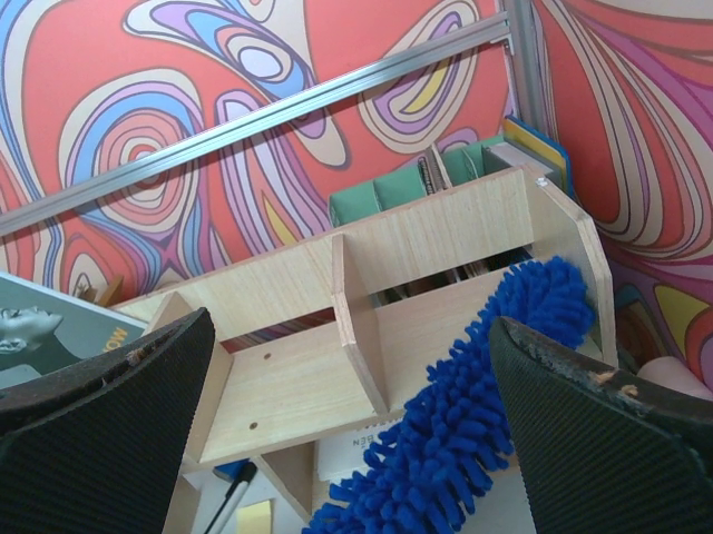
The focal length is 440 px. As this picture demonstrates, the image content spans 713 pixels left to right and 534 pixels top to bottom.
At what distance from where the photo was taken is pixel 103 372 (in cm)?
9.1

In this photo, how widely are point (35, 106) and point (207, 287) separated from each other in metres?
0.486

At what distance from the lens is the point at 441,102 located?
2.322 ft

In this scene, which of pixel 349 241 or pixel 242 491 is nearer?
pixel 349 241

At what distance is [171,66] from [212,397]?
0.504 meters

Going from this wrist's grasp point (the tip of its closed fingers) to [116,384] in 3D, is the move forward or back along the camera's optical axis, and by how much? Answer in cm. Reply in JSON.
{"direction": "back", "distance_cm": 6.0}

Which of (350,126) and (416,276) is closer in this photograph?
(416,276)

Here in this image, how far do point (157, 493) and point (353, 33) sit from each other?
67.9 cm

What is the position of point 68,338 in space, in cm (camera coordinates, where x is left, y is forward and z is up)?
(28.0, 42.8, -6.6)

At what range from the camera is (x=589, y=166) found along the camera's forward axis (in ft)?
1.902

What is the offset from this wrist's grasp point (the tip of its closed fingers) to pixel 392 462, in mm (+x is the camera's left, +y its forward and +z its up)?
(-26, 134, -106)

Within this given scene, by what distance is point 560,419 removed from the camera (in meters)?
0.099

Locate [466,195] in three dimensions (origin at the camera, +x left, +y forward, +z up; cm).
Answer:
(-10.5, 41.6, 7.2)

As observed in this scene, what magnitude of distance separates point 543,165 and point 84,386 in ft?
1.951

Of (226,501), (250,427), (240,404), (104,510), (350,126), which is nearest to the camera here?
(104,510)

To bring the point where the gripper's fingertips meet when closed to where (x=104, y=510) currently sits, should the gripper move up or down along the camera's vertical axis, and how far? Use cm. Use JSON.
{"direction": "down", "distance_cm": 3.0}

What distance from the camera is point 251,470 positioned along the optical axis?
27.19 inches

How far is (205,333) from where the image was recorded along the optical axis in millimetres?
142

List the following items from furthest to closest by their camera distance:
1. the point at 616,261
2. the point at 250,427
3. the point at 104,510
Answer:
the point at 616,261
the point at 250,427
the point at 104,510

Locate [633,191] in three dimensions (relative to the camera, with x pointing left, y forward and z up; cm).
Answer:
(-31.7, 49.8, 9.1)

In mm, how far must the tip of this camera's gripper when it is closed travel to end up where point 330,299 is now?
331

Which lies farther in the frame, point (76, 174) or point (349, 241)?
point (76, 174)

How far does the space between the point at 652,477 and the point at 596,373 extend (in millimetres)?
27

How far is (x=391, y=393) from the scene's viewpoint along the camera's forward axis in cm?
39.4

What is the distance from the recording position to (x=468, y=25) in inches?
25.10

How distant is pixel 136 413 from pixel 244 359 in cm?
42.9

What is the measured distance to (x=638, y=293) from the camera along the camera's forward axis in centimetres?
56.5
